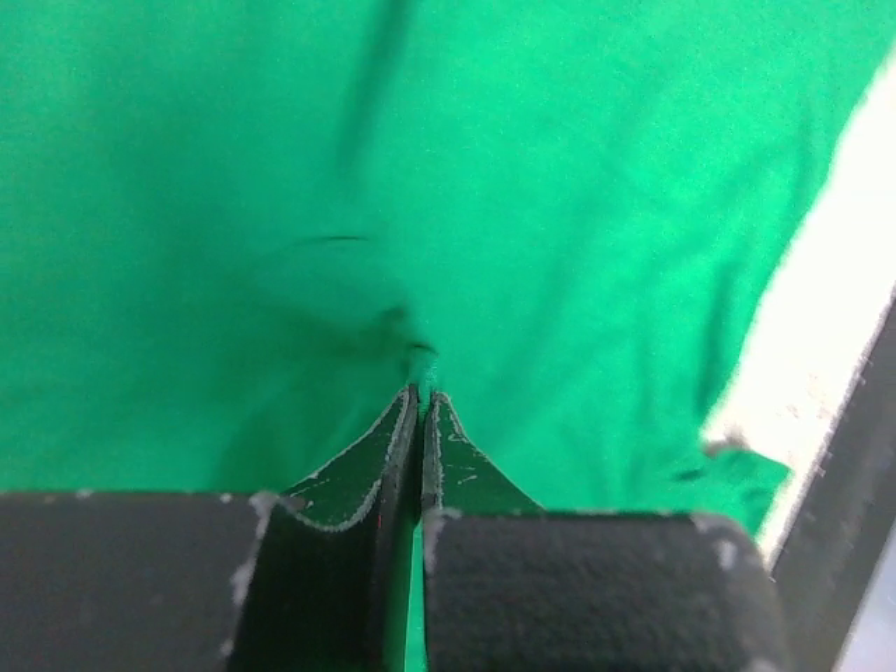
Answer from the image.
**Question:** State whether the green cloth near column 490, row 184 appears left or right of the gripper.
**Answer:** right

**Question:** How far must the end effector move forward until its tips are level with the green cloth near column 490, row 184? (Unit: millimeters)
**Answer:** 91

